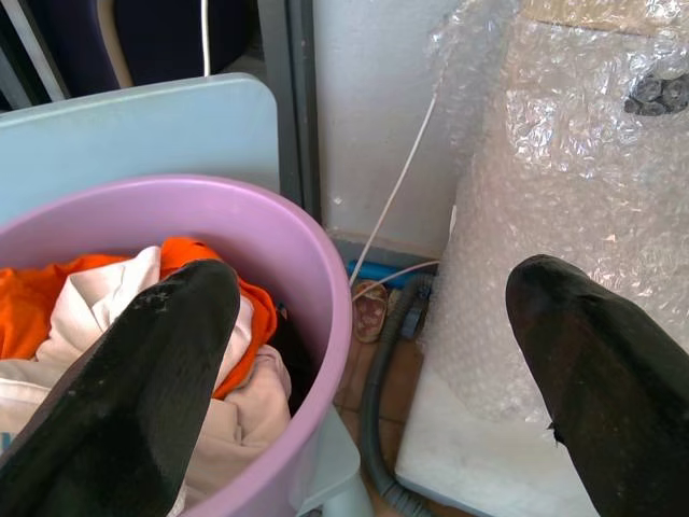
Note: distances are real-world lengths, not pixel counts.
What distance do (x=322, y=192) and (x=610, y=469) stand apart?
0.947 metres

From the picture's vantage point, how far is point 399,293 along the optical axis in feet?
3.333

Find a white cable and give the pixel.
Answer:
(398, 183)

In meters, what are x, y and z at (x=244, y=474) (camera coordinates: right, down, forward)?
(-0.054, 0.112, 0.225)

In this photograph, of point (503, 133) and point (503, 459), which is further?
point (503, 459)

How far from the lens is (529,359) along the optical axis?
96 mm

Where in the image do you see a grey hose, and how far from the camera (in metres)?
(379, 376), 0.905 metres

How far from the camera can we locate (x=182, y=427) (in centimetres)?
7.3

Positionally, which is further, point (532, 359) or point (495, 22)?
point (495, 22)

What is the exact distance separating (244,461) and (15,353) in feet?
0.675

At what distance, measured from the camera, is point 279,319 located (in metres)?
0.447

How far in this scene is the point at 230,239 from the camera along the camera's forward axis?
44.1 cm

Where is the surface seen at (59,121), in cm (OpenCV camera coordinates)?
(-26.4, -12.5, 39.4)

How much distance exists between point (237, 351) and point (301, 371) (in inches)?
3.74

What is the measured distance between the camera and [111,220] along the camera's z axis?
1.372 feet

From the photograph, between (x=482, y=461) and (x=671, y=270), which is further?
(x=482, y=461)

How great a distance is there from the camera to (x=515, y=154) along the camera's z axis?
0.800 feet

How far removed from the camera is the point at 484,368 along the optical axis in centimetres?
33.9

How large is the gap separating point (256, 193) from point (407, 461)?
48.9 cm
